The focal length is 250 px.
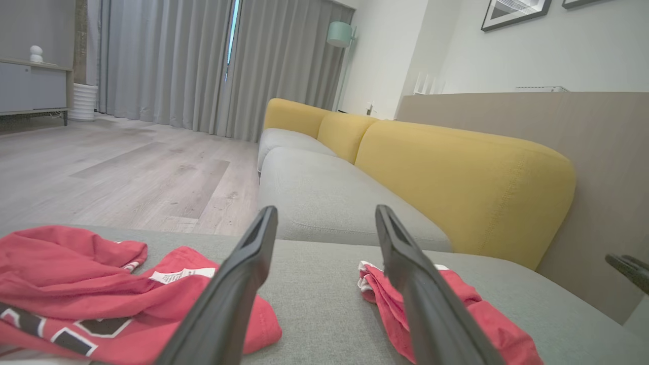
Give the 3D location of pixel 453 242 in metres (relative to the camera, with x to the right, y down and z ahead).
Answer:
(0.421, 0.159, 0.809)

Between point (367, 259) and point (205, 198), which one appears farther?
point (205, 198)

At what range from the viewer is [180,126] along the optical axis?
3255 millimetres

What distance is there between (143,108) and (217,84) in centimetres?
97.7

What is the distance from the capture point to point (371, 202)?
814 mm

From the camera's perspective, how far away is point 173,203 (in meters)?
1.247

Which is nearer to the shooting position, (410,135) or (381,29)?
(410,135)

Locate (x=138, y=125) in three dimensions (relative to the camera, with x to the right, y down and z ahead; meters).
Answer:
(-2.147, -0.792, 2.792)

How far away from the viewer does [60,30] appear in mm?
2125

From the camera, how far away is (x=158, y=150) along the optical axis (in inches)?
80.50

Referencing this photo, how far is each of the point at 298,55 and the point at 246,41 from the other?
686 millimetres

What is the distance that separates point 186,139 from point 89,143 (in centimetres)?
94.5

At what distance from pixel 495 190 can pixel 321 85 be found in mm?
3262

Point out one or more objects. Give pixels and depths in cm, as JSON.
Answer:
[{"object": "crumpled jersey", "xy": [76, 299], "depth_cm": 18.9}, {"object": "garment", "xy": [495, 328], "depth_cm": 23.8}]

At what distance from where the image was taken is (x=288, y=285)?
31.3 centimetres

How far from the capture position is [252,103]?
3390 mm

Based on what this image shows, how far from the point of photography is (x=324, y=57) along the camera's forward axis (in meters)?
3.427
